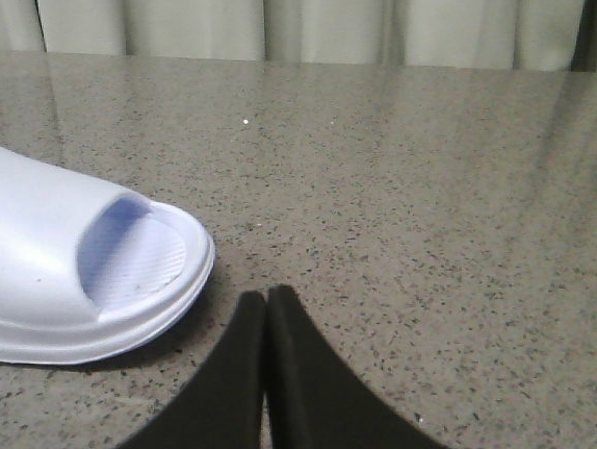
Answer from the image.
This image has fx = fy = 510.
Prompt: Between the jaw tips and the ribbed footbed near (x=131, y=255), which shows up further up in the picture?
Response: The ribbed footbed near (x=131, y=255)

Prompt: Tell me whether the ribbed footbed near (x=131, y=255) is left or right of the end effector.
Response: Left

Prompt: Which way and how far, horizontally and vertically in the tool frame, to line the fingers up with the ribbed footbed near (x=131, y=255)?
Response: Left 2.4in; down 1.6in

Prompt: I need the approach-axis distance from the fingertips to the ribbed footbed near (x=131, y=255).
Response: 4.3in

